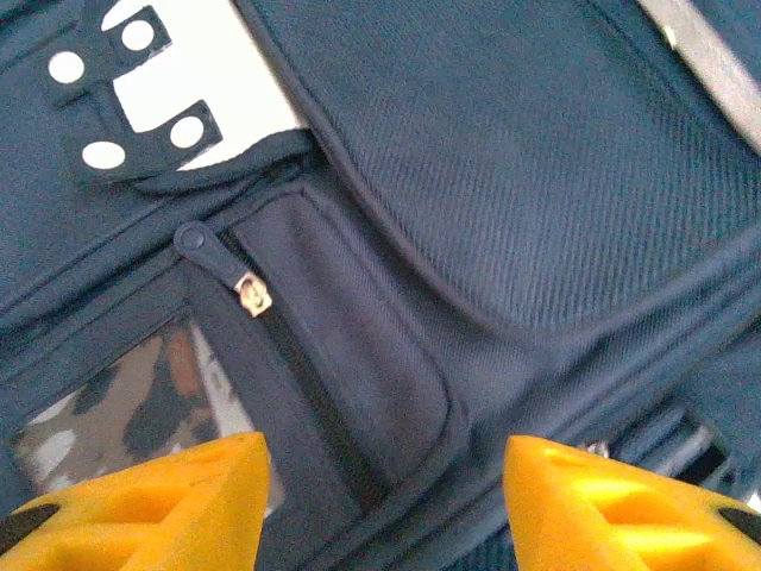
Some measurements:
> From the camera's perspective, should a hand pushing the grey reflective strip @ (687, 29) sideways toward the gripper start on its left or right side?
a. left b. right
b
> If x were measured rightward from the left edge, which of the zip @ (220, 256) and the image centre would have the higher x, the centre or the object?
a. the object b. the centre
b
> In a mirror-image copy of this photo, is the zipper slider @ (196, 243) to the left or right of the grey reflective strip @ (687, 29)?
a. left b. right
b
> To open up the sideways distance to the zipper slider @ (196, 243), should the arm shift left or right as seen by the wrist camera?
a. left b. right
b
